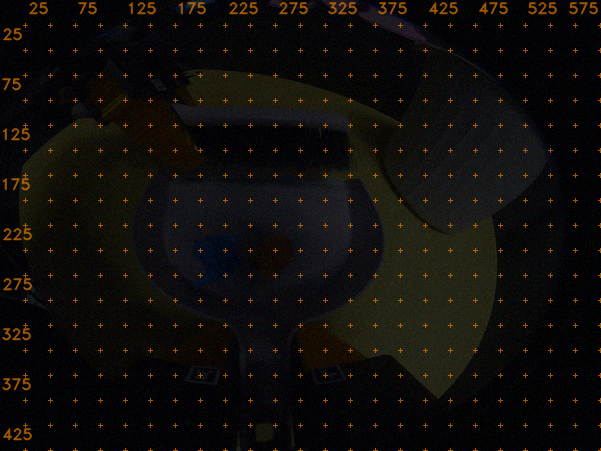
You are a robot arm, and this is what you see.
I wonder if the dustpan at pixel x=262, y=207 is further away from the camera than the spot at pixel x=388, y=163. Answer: No
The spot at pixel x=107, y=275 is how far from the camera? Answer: 4.8 inches
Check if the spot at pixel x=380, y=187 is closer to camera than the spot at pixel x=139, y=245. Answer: No
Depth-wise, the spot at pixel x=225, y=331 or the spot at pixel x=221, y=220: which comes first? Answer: The spot at pixel x=225, y=331
